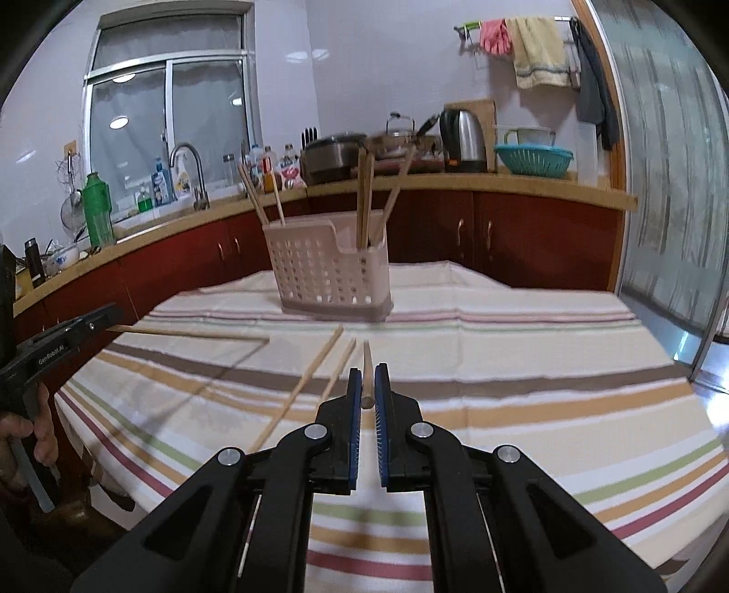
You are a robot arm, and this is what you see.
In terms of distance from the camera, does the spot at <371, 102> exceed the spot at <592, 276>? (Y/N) Y
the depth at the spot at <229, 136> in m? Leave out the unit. 1.383
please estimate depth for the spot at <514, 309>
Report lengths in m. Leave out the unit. 0.381
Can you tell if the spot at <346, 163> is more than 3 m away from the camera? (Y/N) N
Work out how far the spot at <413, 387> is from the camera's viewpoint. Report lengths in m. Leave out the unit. 0.273
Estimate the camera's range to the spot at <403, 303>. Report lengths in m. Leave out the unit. 0.440
